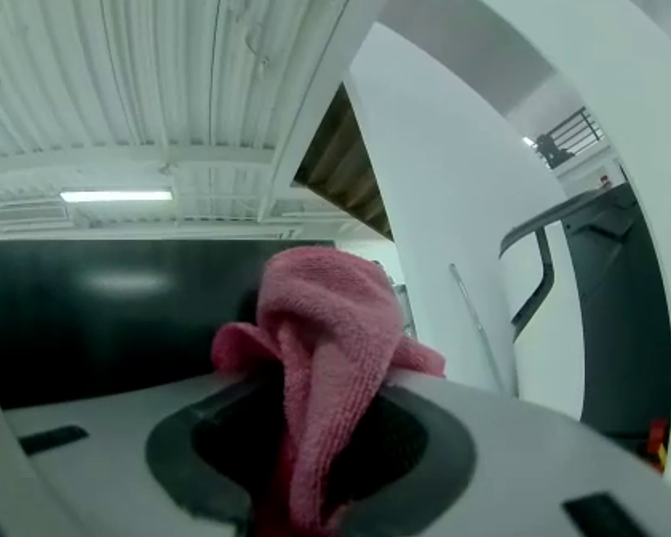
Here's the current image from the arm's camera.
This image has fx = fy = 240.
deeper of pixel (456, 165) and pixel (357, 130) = Pixel (357, 130)
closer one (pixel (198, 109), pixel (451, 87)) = Pixel (198, 109)
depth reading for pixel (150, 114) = 1.4 meters
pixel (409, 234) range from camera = 1.1 meters
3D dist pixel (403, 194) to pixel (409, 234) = 0.2 meters
